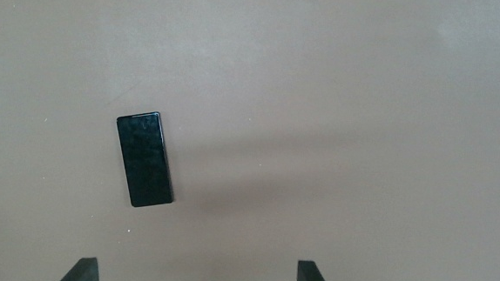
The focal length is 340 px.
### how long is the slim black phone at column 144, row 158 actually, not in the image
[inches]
Maybe 6.1in.

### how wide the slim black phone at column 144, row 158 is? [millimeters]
That'd be about 72mm.

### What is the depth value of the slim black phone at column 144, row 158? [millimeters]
The depth is 566mm.

